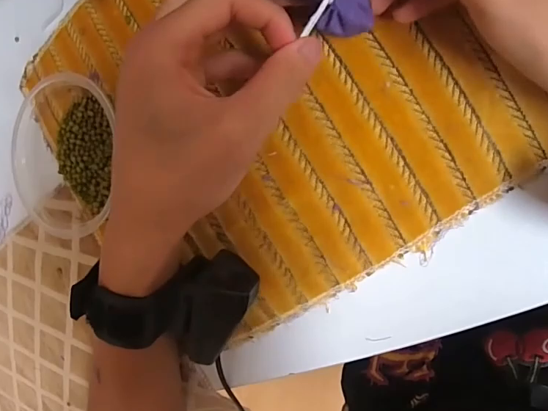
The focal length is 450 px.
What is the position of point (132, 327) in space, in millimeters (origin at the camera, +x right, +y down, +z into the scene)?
(-72, 59, 212)

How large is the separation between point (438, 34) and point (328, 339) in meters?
0.181

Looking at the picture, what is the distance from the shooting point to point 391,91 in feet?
0.719

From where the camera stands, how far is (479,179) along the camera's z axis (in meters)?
0.210

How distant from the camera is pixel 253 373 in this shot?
0.280 m

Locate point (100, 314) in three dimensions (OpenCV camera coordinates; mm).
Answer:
(-88, 53, 210)

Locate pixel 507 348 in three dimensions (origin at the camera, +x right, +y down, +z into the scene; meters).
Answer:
(0.218, 0.130, 0.364)

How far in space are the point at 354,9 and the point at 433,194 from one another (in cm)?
10.0

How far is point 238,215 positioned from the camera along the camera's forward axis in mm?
259

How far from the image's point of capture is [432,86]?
0.211m

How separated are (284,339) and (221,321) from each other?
2.13 inches

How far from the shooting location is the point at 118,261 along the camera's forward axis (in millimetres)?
200

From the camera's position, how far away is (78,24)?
27.6 centimetres

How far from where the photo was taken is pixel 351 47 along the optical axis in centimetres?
22.2

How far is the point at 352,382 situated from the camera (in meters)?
0.447
